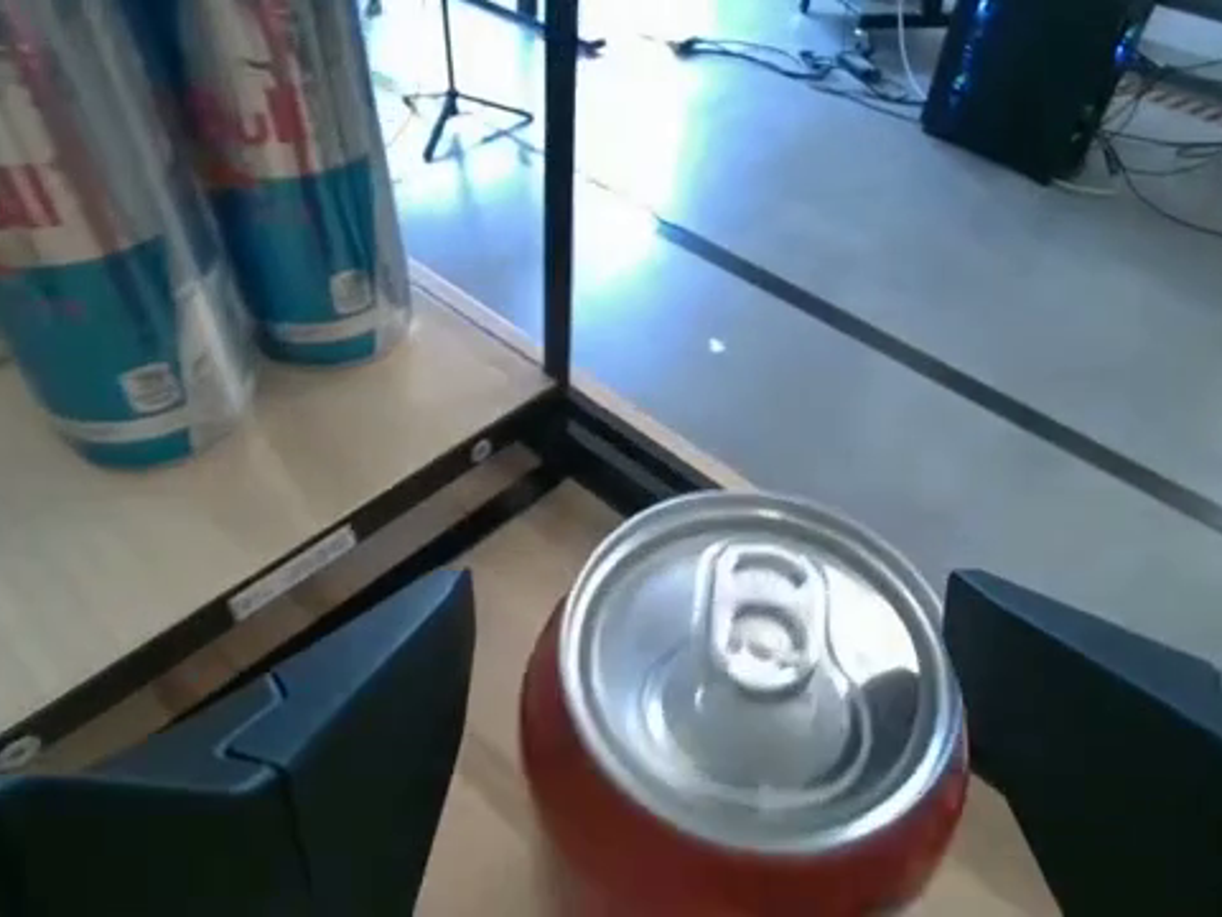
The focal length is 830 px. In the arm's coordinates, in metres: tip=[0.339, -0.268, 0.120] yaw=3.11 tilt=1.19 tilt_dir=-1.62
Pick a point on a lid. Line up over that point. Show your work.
Lid: at (752, 635)
Spot straight below the gripper: (732, 610)
Offset right in the picture ≈ 0.003 m
Offset up in the picture ≈ -0.003 m
Picture right, in the arm's axes = (cos(yaw), sin(yaw)) = (cos(3.11), sin(3.11)) = (-1.000, 0.032)
Picture up, in the arm's axes = (-sin(yaw), cos(yaw)) = (-0.032, -1.000)
Move = offset right × picture right + offset up × picture up = 0.003 × (-1.000, 0.032) + (-0.003) × (-0.032, -1.000) = (-0.003, 0.003) m
Target = tip + move = (0.339, -0.268) + (-0.003, 0.003) = (0.336, -0.265) m
Length of the move = √((-0.003)² + 0.003²) = 0.004 m
Lined up already (within 0.02 m)? 0.004 < 0.02, so yes
